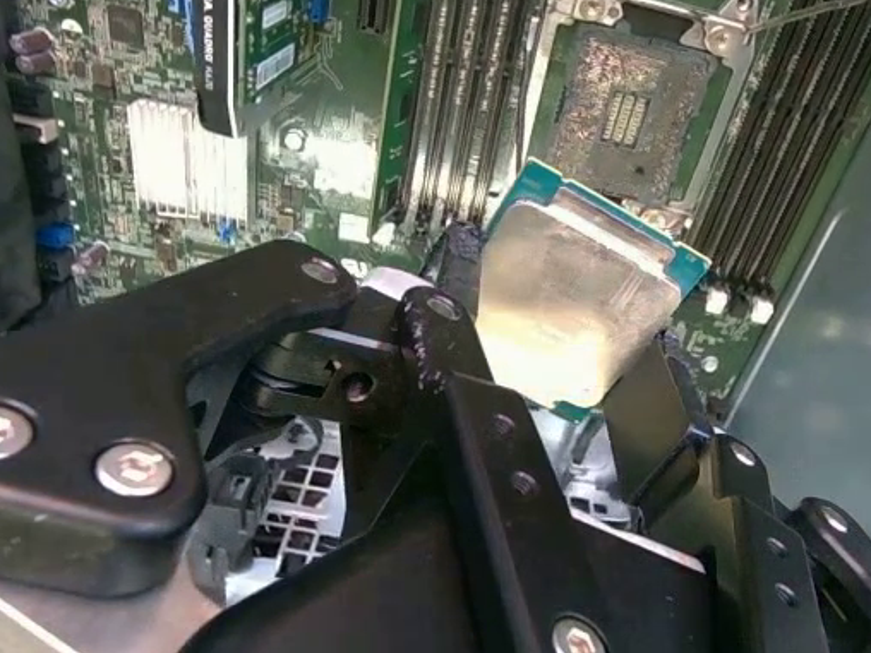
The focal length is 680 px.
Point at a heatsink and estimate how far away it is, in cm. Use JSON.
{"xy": [189, 168], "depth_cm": 26.1}
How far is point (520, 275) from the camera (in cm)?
13.9
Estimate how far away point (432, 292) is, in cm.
11.7
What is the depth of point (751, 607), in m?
0.080
